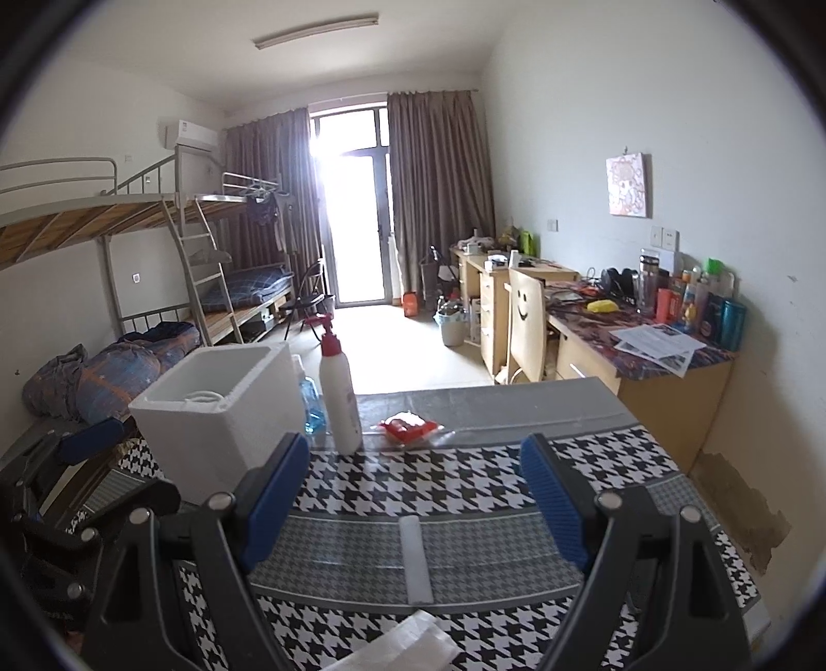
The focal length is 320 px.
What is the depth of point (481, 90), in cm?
279.9
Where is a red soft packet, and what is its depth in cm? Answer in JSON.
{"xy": [411, 429], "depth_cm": 43.7}
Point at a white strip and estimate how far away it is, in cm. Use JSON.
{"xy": [415, 557], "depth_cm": 26.4}
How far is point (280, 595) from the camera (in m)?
0.22
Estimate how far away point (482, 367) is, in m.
2.31
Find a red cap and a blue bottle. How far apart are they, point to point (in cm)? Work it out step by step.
Red cap: pixel (330, 346), depth ≈ 38.7 cm
Blue bottle: pixel (313, 406), depth ≈ 48.7 cm
Difference in the image plane ≈ 11.2 cm
Depth difference = 48.7 - 38.7 = 10.0 cm
Distance = sqrt(difference in the image plane^2 + depth difference^2) = sqrt(11.2^2 + 10.0^2) = 15.0 cm
